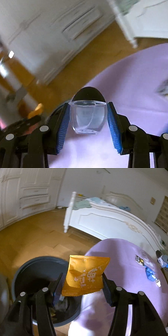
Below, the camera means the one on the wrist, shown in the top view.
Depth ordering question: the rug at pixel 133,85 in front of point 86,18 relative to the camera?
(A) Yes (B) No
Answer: A
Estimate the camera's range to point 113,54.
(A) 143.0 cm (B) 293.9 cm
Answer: A
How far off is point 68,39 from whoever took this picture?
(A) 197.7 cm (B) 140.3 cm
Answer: A
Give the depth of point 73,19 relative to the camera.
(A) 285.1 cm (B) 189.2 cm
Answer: B
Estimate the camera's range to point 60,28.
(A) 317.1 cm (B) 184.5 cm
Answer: B
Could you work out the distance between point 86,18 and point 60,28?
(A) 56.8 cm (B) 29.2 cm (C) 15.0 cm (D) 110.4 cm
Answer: A
